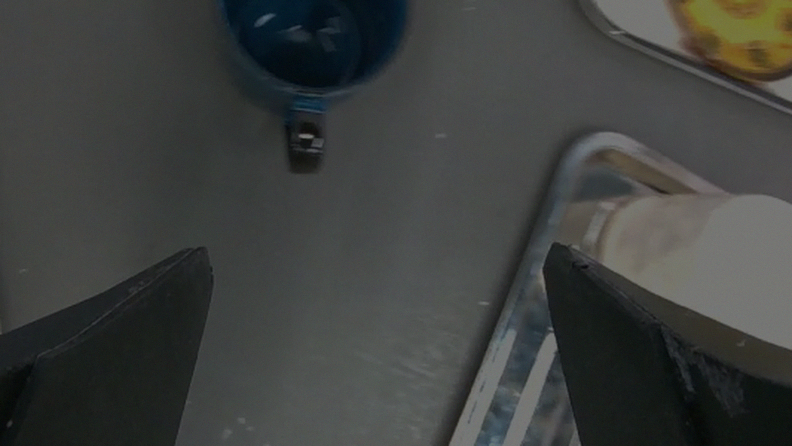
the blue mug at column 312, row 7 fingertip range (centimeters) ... 23
